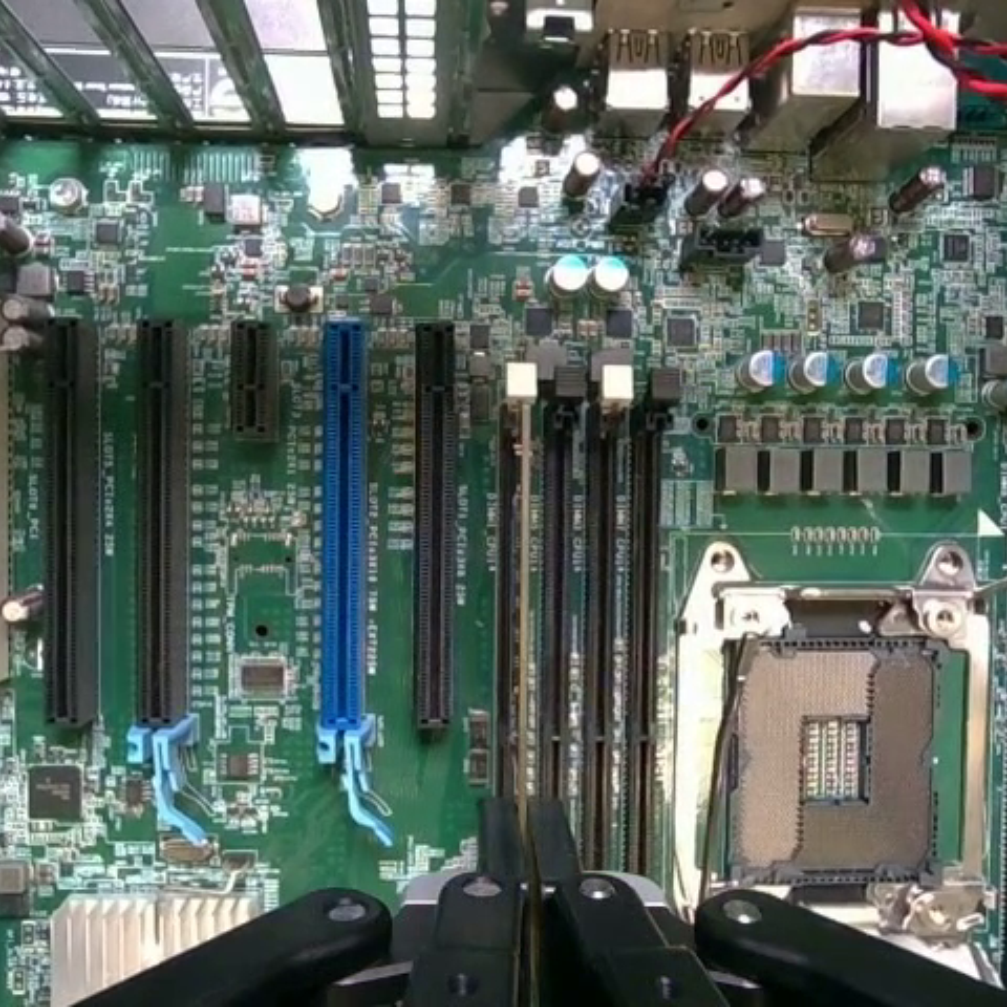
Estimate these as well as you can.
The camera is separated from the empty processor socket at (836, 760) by 20 cm.
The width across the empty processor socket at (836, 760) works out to 5 cm.
